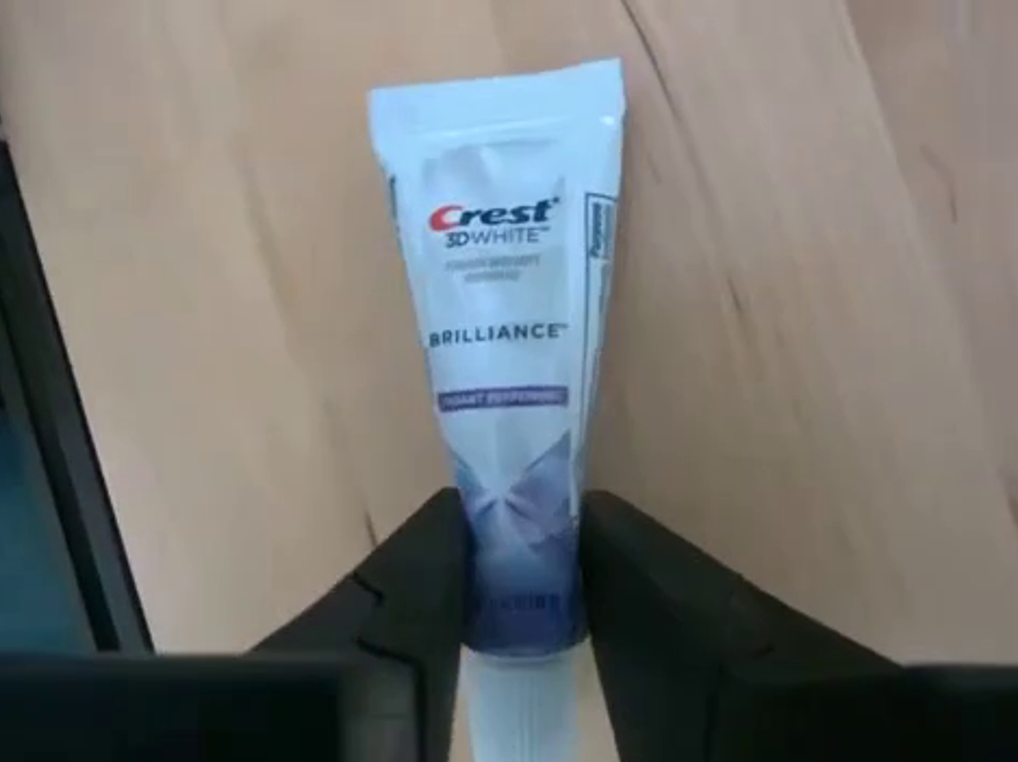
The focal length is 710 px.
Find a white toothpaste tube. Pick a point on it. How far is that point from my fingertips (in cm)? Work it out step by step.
Where the fingertips would meet: at (537, 516), depth: about 10.9 cm
White toothpaste tube: at (498, 148), depth: about 9.0 cm
Forward = object depth - fingertip depth = 9.0 - 10.9 = -1.9 cm
Right of the fingertips: about -0.7 cm
Down from the fingertips: about -5.0 cm
Straight-line distance = sqrt(forward^2 + right^2 + down^2) = sqrt((-1.9)^2 + (-0.7)^2 + (-5.0)^2) = 5.4 cm
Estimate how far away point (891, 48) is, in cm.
8.6
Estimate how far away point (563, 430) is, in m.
0.093
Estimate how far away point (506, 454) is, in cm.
9.3
